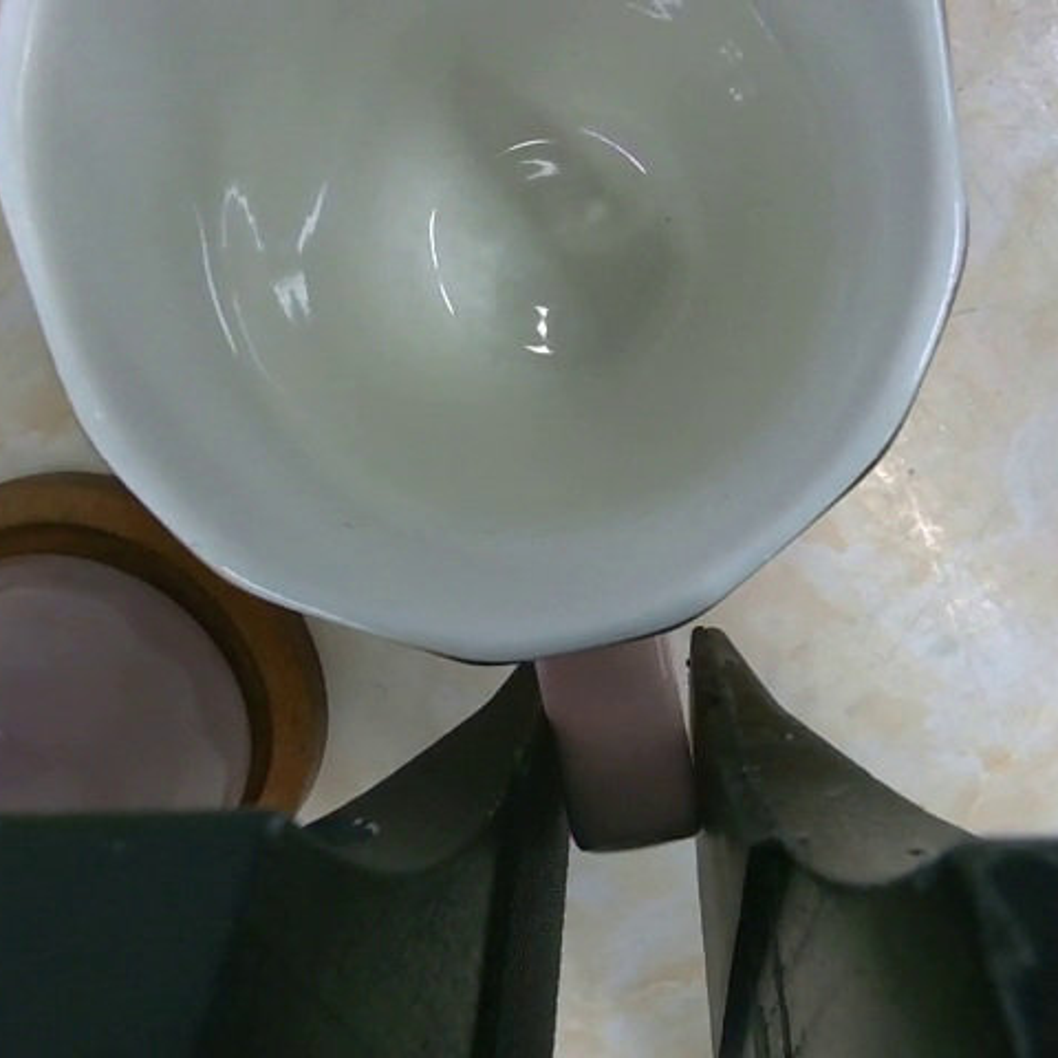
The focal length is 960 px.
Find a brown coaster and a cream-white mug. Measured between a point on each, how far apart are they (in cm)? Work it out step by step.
Brown coaster: at (78, 516), depth ≈ 20.9 cm
Cream-white mug: at (389, 386), depth ≈ 11.2 cm
Offset across the image ≈ 9.5 cm
Depth offset = 20.9 - 11.2 = 9.7 cm
Total distance = √(offset across the image² + depth offset²) = √(9.5² + 9.7²) = 13.6 cm
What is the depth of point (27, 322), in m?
0.207
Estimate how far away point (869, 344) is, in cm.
8.2
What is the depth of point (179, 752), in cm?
18.8
